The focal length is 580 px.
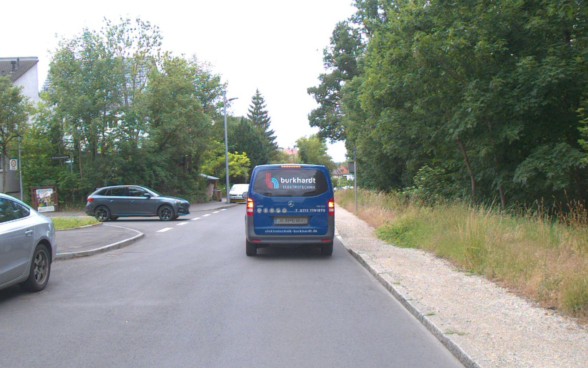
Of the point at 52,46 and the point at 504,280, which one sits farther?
the point at 52,46

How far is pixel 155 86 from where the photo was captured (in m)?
38.0

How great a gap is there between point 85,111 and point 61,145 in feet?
11.6

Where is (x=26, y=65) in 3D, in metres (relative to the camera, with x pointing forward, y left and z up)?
(40.53, 18.83, 7.96)

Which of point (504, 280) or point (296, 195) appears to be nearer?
point (504, 280)

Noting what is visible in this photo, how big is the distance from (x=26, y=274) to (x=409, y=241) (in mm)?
8945

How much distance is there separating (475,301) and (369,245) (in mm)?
7282

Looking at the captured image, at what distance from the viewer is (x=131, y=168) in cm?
3446

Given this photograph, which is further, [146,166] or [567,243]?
[146,166]

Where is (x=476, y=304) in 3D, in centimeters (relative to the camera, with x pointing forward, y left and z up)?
(694, -215, -135)

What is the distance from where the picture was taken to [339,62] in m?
51.4

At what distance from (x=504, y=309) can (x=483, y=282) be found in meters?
1.80

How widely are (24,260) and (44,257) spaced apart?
70 centimetres

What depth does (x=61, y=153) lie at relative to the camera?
108 ft

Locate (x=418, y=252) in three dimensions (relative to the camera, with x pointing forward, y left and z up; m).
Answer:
(12.04, -2.56, -1.34)

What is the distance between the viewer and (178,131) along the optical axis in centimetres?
3602

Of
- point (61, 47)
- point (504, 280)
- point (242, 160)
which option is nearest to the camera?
point (504, 280)

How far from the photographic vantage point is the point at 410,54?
20.1 metres

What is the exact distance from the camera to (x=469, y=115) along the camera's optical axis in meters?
18.8

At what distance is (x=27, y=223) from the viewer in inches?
308

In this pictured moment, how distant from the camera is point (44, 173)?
32.1 m

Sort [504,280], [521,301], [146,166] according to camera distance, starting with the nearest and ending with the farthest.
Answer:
[521,301] → [504,280] → [146,166]

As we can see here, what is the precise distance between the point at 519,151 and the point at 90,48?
75.5ft
